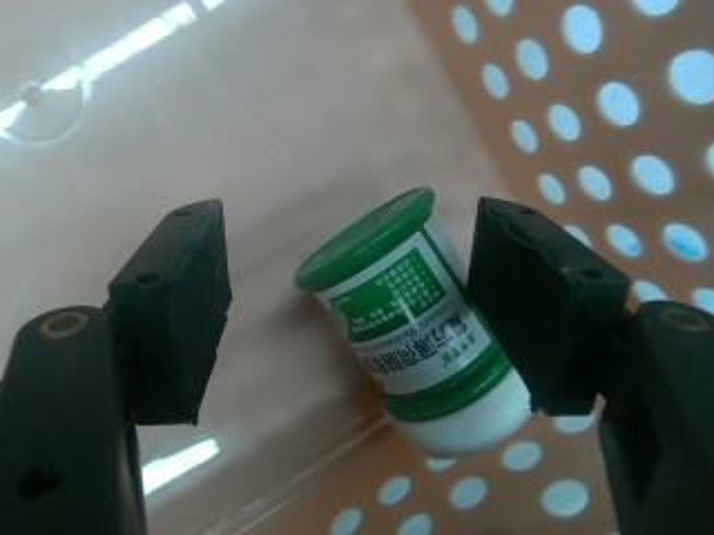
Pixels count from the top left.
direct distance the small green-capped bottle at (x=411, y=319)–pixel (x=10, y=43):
11.9cm
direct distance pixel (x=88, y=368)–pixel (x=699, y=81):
9.7cm
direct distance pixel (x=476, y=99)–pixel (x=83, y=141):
10.3cm
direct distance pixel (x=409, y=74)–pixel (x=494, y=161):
3.4cm
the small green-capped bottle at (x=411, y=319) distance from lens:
10.2cm
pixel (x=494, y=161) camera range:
13.8cm
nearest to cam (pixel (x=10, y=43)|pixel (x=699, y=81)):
pixel (x=699, y=81)
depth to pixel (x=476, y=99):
12.8cm
